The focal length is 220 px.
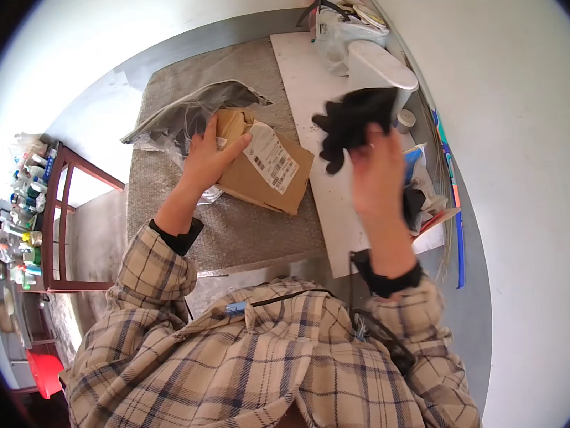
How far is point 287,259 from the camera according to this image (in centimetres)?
51.6

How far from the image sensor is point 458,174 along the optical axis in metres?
0.403

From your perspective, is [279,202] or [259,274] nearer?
[279,202]

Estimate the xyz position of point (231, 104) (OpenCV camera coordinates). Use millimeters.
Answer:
(-109, -217, 389)

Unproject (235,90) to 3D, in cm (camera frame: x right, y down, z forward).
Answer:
(-9.8, -23.6, 36.8)

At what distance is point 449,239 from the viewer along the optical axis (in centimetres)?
46.7

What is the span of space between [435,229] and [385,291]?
1.177 feet

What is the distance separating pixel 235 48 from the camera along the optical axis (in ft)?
2.497

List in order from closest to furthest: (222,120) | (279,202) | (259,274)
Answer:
(222,120) < (279,202) < (259,274)

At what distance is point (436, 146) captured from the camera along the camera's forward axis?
1.489ft

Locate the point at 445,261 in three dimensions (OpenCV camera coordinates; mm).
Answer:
(444, 133, 484)

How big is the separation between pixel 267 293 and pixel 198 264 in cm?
29.1

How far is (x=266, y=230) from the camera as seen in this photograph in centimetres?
52.8

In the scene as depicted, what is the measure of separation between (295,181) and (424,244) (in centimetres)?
37.5

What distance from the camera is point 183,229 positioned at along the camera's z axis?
306 millimetres

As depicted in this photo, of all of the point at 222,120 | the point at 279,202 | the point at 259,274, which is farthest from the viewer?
the point at 259,274

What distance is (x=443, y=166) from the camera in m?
0.440

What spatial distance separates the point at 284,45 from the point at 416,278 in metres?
0.912

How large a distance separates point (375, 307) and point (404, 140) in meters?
0.498

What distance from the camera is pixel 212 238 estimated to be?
0.532 metres

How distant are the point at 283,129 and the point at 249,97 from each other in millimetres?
212
